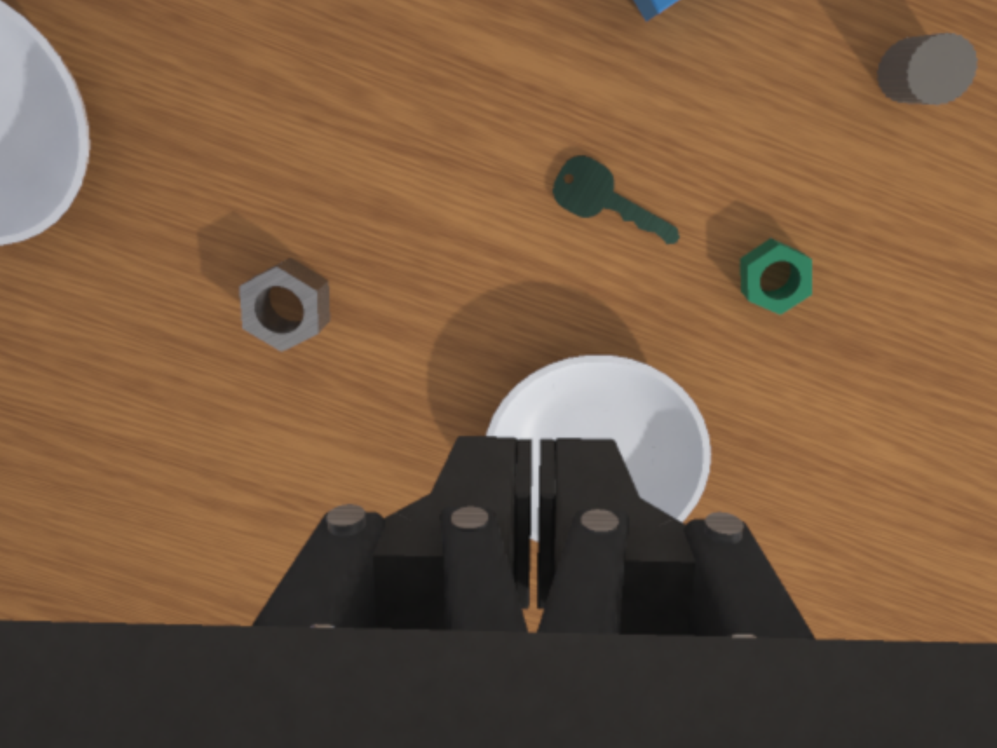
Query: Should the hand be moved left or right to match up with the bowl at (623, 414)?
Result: The bowl at (623, 414)? right.
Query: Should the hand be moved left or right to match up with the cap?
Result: The cap? right.
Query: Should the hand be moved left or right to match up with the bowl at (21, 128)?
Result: The bowl at (21, 128)? left.
